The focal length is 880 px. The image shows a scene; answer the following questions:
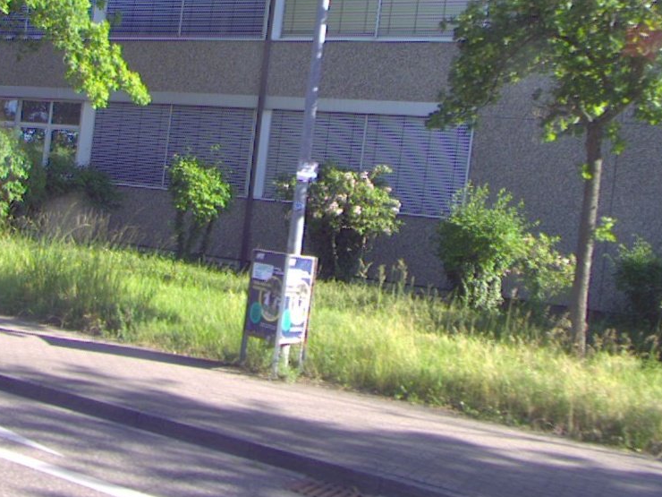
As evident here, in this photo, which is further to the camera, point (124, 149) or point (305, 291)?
point (124, 149)

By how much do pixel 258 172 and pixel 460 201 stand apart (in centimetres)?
489

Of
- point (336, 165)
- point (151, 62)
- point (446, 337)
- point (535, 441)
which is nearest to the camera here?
point (535, 441)

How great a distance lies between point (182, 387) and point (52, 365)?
1275 mm

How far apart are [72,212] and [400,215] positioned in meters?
7.70

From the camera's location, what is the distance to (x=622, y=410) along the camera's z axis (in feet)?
28.7

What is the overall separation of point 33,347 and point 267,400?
9.01 feet

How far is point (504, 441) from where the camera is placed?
7.93 meters

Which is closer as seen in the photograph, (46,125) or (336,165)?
(336,165)

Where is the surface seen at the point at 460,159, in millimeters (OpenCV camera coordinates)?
(2721, -1865, 20042)

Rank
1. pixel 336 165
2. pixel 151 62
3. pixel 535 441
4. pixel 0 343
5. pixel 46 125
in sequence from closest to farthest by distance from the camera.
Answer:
1. pixel 535 441
2. pixel 0 343
3. pixel 336 165
4. pixel 151 62
5. pixel 46 125

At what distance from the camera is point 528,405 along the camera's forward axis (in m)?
8.95

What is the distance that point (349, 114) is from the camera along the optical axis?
20894 mm

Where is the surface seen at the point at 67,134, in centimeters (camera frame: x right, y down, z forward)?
(-870, -364, 2819)

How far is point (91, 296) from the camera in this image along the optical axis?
425 inches

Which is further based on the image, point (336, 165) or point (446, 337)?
point (336, 165)

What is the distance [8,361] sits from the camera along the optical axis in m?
8.09

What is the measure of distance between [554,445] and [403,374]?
1865 millimetres

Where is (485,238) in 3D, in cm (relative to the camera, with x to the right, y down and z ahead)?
(274, -19, 1692)

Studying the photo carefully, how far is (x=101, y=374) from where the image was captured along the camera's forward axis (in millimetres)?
8134

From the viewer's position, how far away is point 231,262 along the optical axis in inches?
867

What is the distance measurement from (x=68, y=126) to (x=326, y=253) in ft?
44.8

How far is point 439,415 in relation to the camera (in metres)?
8.73
